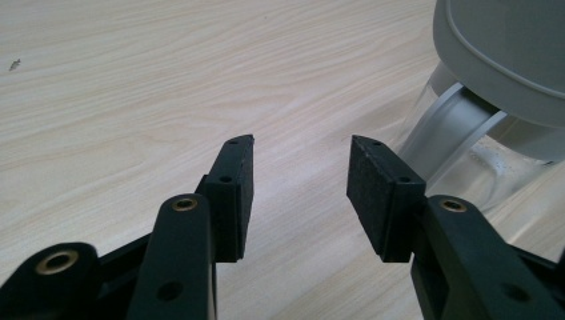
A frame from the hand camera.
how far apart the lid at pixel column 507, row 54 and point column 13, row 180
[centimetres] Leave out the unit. 25.9
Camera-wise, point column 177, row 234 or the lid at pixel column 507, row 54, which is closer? point column 177, row 234
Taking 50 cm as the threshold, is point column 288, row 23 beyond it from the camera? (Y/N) N
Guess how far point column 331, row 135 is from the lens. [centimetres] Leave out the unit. 21.9
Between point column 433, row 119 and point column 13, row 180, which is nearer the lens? point column 433, row 119
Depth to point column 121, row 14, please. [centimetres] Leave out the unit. 30.1
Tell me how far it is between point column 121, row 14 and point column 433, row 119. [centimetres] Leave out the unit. 32.3
